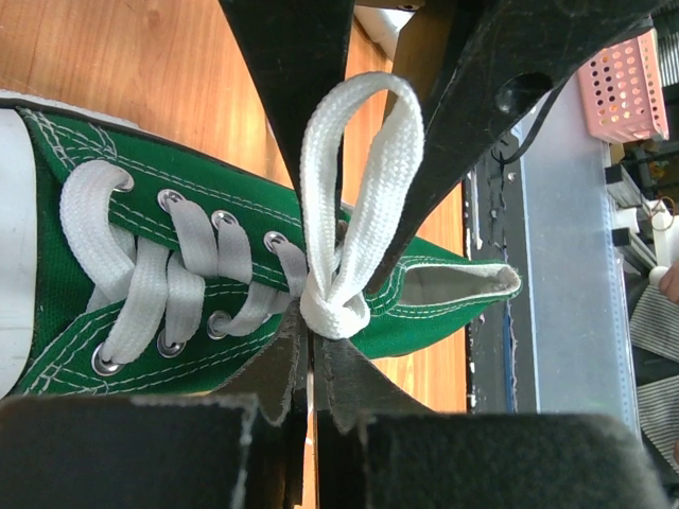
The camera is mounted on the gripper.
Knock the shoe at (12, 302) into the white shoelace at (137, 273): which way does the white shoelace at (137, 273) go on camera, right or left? right
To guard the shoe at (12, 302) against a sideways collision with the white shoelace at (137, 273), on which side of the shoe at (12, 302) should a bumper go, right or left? right
